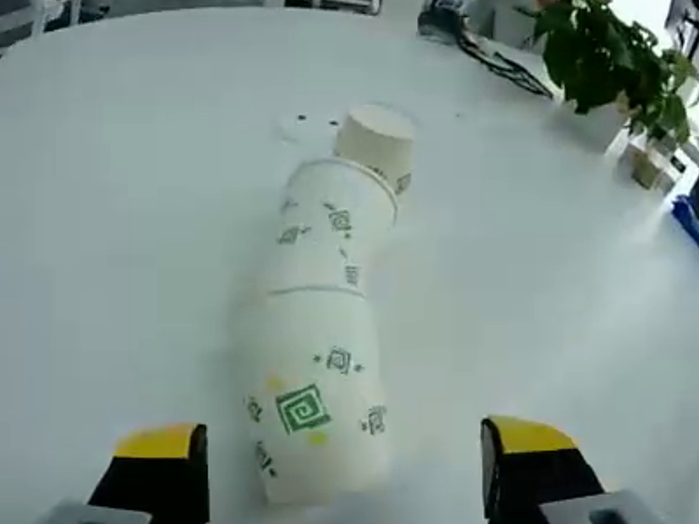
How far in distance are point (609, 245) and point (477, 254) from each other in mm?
213

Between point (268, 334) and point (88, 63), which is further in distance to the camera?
point (88, 63)

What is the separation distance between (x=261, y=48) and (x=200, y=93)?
0.203m

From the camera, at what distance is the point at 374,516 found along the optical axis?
0.149 meters

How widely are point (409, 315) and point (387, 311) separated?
0.051ft

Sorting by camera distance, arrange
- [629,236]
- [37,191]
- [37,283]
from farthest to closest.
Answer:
[629,236] → [37,191] → [37,283]

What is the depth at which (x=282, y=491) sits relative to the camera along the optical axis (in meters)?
0.119

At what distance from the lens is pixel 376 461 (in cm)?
12.3

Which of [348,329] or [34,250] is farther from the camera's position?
[34,250]

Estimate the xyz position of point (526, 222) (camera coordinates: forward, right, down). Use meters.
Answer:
(0.335, 0.176, -0.038)

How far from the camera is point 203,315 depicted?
0.200 meters

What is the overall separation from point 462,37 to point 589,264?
758mm

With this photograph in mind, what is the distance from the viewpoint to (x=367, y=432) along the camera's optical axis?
0.407 feet

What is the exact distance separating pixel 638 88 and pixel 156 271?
0.727 metres

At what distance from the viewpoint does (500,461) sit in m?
0.076

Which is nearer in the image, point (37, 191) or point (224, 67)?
point (37, 191)

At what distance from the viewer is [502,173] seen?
0.388 metres

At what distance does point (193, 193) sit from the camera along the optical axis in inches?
10.31

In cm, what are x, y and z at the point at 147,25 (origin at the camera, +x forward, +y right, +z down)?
(53.4, -39.7, -46.5)

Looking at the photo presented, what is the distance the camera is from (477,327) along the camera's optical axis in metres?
0.239

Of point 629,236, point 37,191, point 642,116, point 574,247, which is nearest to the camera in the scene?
point 37,191

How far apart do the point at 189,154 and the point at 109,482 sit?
0.934 ft

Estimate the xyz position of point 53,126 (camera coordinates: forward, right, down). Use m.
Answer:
(0.282, -0.321, -0.145)
